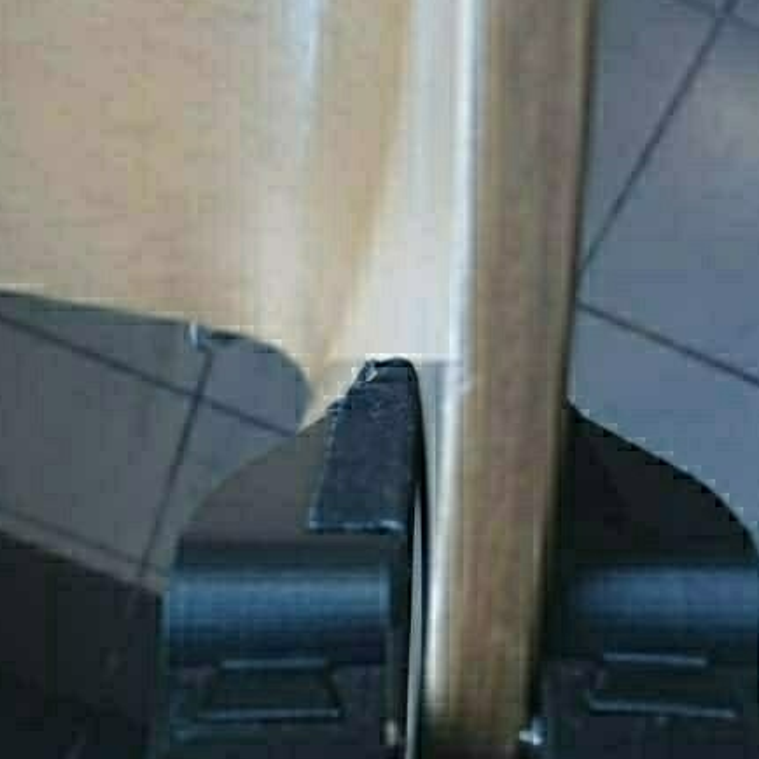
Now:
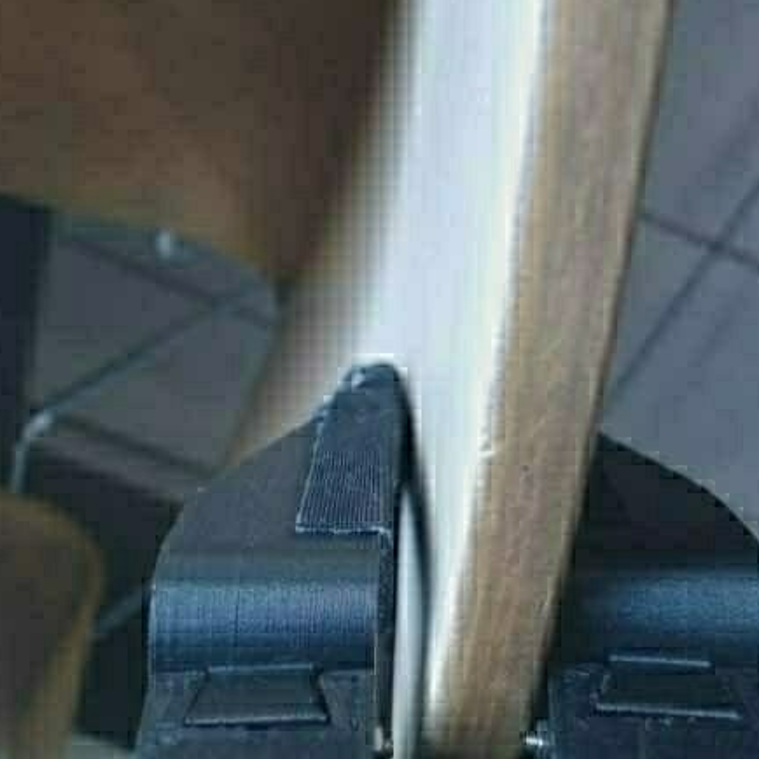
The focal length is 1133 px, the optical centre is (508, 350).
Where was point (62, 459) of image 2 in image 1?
[45, 549]
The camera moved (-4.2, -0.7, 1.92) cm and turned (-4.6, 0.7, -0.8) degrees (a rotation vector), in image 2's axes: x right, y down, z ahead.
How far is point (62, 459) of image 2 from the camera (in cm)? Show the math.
Match in image 1: (45, 549)
Lens distortion: small
Corrected for the turn = (45, 549) rotated by (4.6, -0.7, 0.8) degrees = (32, 451)
Parallax in x = 32 - 62 = -30 px
Pixels from centre = 32 - 508 = -476 px
Depth = (focal length * move right - pixels from centre * move ahead) / parallax = (1133 * (-4.2) - (-476) * 1.92) / (-30) = (-4758.6 - (-913.92)) / (-30) = -3844.68 / (-30) = 128.2 cm
